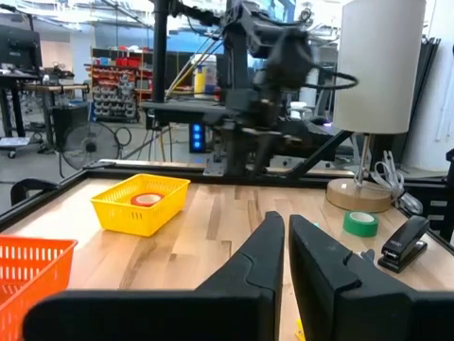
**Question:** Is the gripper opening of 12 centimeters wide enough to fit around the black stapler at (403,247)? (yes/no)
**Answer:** yes

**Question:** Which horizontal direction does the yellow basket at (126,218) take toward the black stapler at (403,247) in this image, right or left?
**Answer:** right

